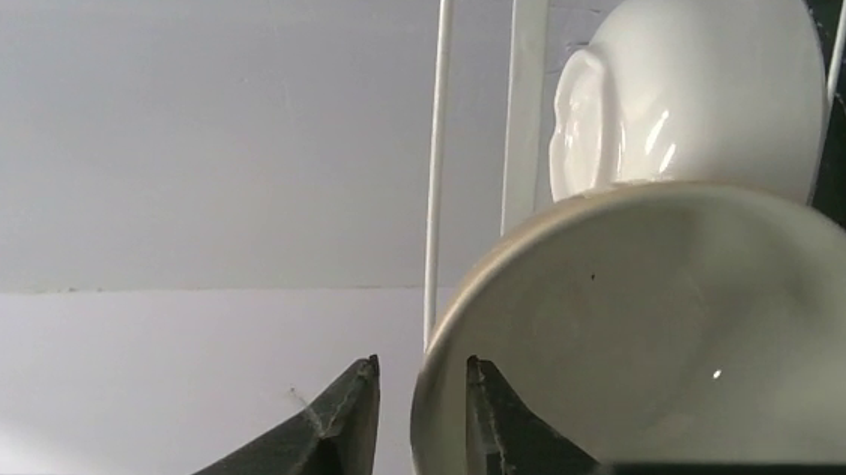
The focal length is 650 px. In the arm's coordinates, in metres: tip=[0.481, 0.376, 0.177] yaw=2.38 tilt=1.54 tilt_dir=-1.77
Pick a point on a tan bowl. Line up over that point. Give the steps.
Tan bowl: pixel (685, 340)
Going straight down, the gripper lands at: (753, 374)
Gap right in the picture: about -0.003 m
Gap up in the picture: about 0.008 m
Picture right, in the arm's axes = (cos(yaw), sin(yaw)) = (cos(2.38), sin(2.38)) = (-0.724, 0.690)
Picture up, in the arm's axes = (-sin(yaw), cos(yaw)) = (-0.690, -0.724)
Move = gap right * picture right + gap up * picture up = -0.003 * (-0.724, 0.690) + 0.008 * (-0.690, -0.724) = (-0.003, -0.008) m
Target = tip + move = (0.481, 0.376) + (-0.003, -0.008) = (0.478, 0.368) m
Distance to move = sqrt((-0.003)^2 + (-0.008)^2) = 0.009 m
Lined up before moving (within 0.02 m)? 0.009 < 0.02, so yes
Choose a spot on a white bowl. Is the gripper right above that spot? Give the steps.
White bowl: pixel (702, 84)
Going straight down, the gripper lands at: (753, 374)
Gap right in the picture: about -0.010 m
Gap up in the picture: about 0.077 m
Picture right, in the arm's axes = (cos(yaw), sin(yaw)) = (cos(2.38), sin(2.38)) = (-0.724, 0.690)
Picture up, in the arm's axes = (-sin(yaw), cos(yaw)) = (-0.690, -0.724)
Move = gap right * picture right + gap up * picture up = -0.010 * (-0.724, 0.690) + 0.077 * (-0.690, -0.724) = (-0.046, -0.063) m
Target = tip + move = (0.481, 0.376) + (-0.046, -0.063) = (0.435, 0.313) m
Distance to move = sqrt((-0.046)^2 + (-0.063)^2) = 0.078 m
Lined up (within 0.02 m)? 0.078 >= 0.02, so no
